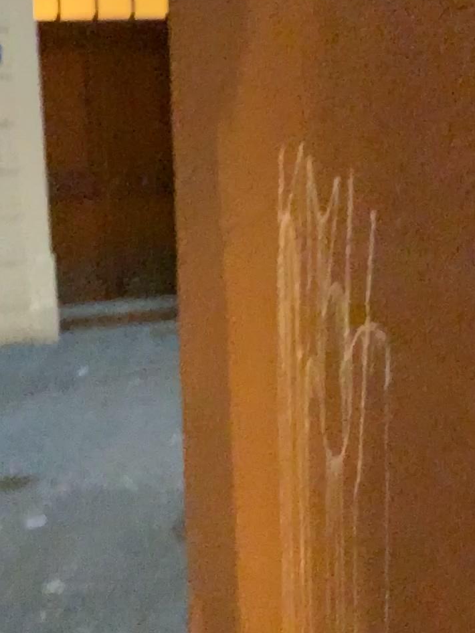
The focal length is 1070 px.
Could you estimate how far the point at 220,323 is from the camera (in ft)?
8.16

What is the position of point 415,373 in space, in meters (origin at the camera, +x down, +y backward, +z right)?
(0.08, -1.55, 0.25)

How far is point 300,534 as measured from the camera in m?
2.06

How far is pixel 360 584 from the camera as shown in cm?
180

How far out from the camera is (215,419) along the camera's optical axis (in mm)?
2586

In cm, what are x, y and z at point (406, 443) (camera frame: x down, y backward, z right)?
(19, -160, 25)

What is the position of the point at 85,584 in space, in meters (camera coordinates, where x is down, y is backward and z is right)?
(1.03, -4.09, -0.59)

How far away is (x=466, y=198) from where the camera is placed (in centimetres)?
138

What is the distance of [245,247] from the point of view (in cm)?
228

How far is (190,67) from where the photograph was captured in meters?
2.52

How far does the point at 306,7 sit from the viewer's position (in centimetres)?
185

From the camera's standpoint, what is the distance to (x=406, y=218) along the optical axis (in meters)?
1.54
